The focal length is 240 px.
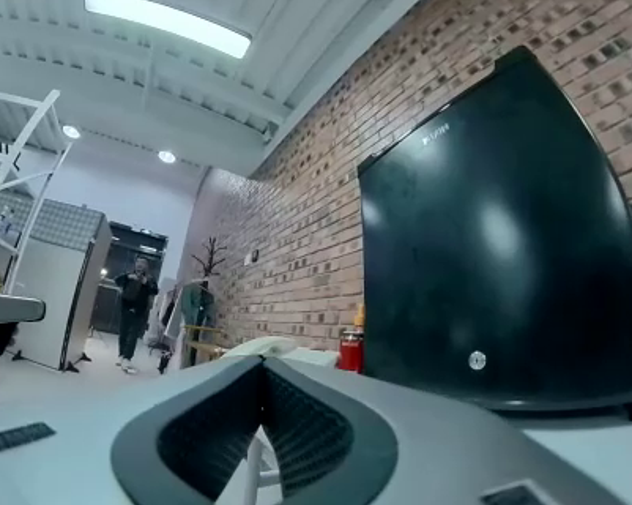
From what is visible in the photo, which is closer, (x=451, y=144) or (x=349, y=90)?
(x=451, y=144)

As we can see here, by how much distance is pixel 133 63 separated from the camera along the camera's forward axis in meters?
1.31

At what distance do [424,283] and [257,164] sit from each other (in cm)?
244.7

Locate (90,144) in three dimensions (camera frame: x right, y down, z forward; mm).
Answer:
(-5210, -2573, 3756)

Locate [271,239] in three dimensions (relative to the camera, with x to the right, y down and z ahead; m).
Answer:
(-0.324, -0.099, 1.735)

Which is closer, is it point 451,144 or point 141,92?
point 451,144

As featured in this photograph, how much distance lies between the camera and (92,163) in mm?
3800

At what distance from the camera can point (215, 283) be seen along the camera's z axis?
2684mm

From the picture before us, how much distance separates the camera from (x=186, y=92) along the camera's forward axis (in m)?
1.88

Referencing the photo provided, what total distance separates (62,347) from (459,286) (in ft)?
10.30

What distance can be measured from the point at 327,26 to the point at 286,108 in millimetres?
881

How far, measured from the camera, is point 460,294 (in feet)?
1.00

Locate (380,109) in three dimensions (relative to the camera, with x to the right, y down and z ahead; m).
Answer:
(0.346, -0.709, 1.096)

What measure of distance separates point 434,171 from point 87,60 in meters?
3.07

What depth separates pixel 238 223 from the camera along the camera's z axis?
8.166 ft

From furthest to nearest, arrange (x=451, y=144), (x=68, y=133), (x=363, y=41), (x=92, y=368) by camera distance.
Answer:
(x=68, y=133), (x=92, y=368), (x=363, y=41), (x=451, y=144)

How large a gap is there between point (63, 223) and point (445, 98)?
3.39 metres

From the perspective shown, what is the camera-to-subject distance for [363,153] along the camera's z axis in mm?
1144

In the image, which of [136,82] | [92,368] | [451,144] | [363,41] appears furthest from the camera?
[92,368]

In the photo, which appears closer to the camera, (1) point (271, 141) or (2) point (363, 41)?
(2) point (363, 41)

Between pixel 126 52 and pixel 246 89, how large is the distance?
115.0 cm

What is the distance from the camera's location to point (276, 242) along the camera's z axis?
1.66 metres

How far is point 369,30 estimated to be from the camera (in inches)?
49.49
